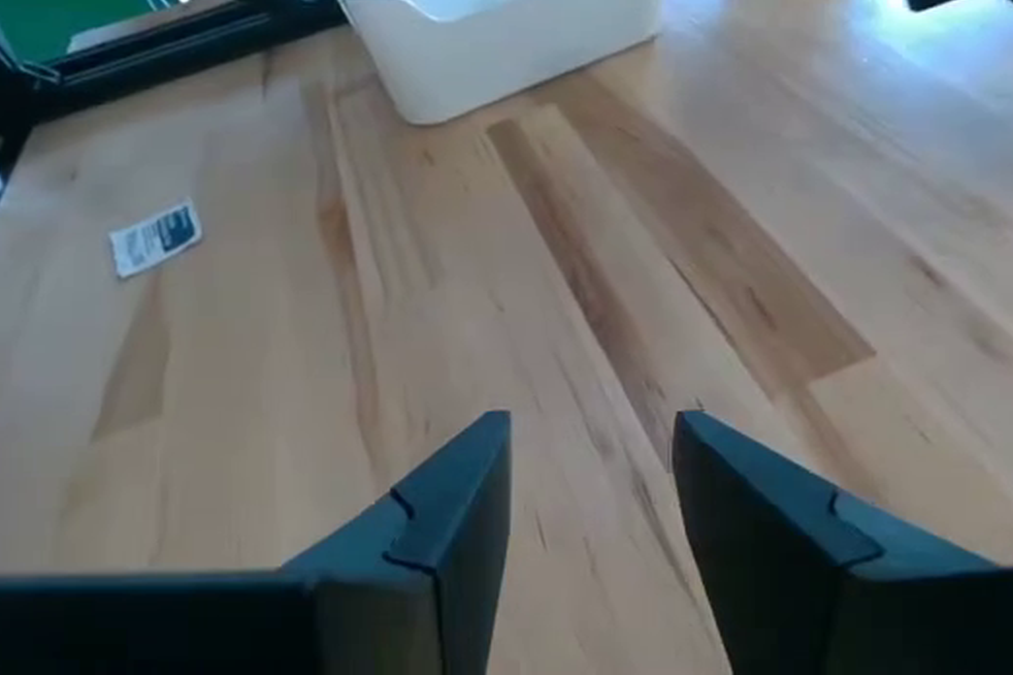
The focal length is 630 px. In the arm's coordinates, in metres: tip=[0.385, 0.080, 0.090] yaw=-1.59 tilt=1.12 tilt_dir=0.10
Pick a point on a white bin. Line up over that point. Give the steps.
White bin: at (466, 35)
Going straight down, the gripper lands at: (662, 623)
Offset right in the picture ~ -0.064 m
Offset up in the picture ~ 0.294 m
Picture right, in the arm's axes = (cos(yaw), sin(yaw)) = (cos(-1.59), sin(-1.59)) = (-0.019, -1.000)
Picture up, in the arm's axes = (-sin(yaw), cos(yaw)) = (1.000, -0.019)
Move = offset right * picture right + offset up * picture up = -0.064 * (-0.019, -1.000) + 0.294 * (1.000, -0.019) = (0.295, 0.058) m
Goal = tip + move = (0.385, 0.080) + (0.295, 0.058) = (0.680, 0.138) m
Length of the move = sqrt(0.295**2 + 0.058**2) = 0.301 m
Lined up already (within 0.02 m)? 0.301 >= 0.02, so no
